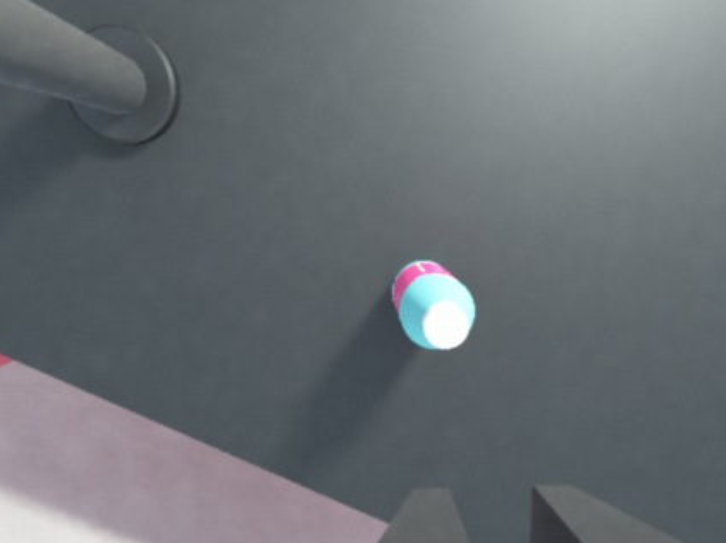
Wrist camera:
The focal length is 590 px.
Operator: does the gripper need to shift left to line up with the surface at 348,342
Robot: yes
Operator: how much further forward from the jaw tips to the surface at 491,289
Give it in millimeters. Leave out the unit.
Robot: 438
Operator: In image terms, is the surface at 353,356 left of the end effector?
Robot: yes
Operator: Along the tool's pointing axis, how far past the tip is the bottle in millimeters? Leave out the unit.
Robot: 302
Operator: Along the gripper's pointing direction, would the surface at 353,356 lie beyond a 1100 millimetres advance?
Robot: no
